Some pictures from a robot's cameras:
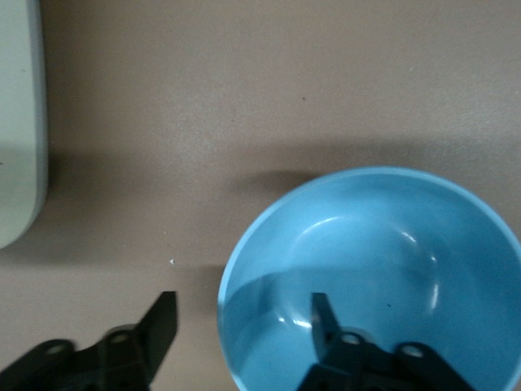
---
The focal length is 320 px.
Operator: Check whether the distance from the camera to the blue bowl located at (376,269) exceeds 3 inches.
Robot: Yes.
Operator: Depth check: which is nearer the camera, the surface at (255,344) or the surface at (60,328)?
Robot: surface at (255,344)
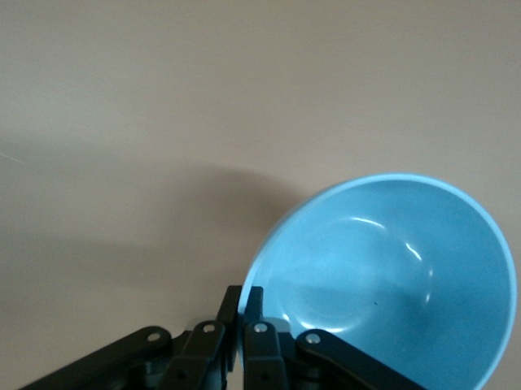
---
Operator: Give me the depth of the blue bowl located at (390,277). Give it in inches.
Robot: 7.3
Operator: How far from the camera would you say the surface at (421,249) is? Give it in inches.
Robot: 7.1
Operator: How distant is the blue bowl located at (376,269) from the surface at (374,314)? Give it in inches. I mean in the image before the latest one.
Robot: 1.1
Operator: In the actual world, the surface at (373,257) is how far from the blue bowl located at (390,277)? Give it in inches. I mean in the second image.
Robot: 0.6
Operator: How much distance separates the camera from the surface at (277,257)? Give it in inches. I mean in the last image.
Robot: 7.0
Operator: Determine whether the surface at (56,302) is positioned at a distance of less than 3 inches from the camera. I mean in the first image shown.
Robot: No.
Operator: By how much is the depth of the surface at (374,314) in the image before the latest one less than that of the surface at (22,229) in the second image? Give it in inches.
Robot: 1.4
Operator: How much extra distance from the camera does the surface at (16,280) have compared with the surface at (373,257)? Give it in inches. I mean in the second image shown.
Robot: 1.6
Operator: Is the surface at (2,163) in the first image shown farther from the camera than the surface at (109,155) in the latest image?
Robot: No.
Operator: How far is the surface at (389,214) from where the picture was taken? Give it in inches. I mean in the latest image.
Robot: 6.9
